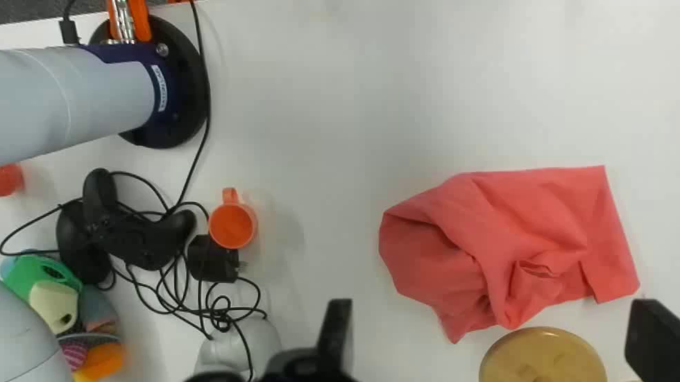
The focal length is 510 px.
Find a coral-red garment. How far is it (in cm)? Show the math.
Position in the image: (512, 238)
Endpoints: (392, 278), (617, 213)
Apparent size = sqrt((617 - 392)^2 + (278 - 213)^2) = 234 px
Actual size ≈ 26.6 cm
Depth = focal length * actual size / apparent size = 510 * 26.6 / 234 = 58.0 cm
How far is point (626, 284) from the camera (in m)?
0.597
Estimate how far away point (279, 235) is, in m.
0.700
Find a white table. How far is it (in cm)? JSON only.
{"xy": [332, 104], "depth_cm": 61.0}
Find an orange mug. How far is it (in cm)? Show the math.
Position in the image: (234, 223)
Endpoints: (221, 247), (244, 203)
Apparent size = sqrt((244 - 221)^2 + (247 - 203)^2) = 50 px
Actual size ≈ 6.4 cm
Depth = focal length * actual size / apparent size = 510 * 6.4 / 50 = 65.3 cm
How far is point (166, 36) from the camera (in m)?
0.600
